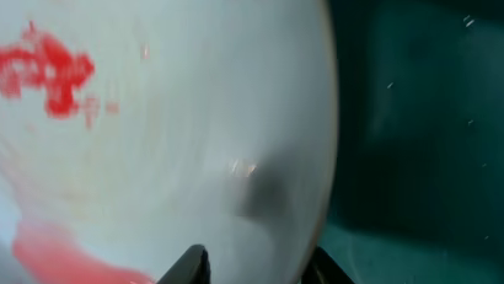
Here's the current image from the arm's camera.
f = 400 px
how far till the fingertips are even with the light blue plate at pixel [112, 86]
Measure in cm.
3.5cm
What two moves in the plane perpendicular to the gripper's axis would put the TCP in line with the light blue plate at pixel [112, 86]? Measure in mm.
Left by 41mm and up by 33mm
